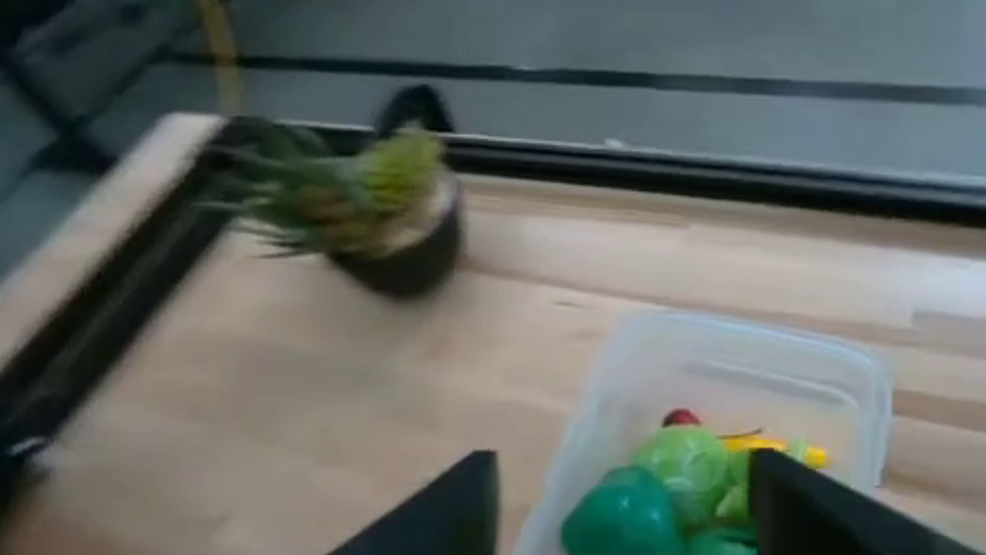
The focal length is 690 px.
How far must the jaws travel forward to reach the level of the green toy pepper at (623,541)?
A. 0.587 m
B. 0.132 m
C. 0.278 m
B.
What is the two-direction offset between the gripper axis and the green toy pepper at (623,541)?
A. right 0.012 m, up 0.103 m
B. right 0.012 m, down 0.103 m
B.
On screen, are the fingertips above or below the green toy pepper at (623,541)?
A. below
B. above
B.
